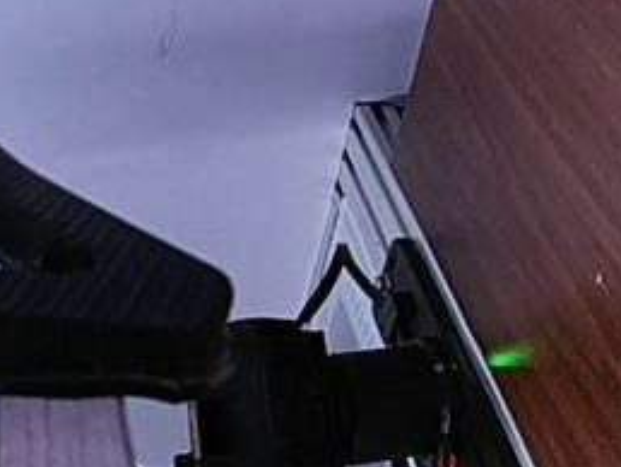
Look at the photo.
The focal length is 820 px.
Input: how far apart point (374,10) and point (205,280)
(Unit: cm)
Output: 45.9 cm
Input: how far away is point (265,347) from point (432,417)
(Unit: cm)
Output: 10.2 cm
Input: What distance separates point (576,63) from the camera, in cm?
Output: 32.5 cm
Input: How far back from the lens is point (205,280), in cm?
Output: 9.2 cm
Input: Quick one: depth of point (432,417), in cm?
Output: 42.7 cm
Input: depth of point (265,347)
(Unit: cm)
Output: 39.3 cm
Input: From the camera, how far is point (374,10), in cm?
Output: 52.2 cm
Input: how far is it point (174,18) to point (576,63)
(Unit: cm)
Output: 26.9 cm
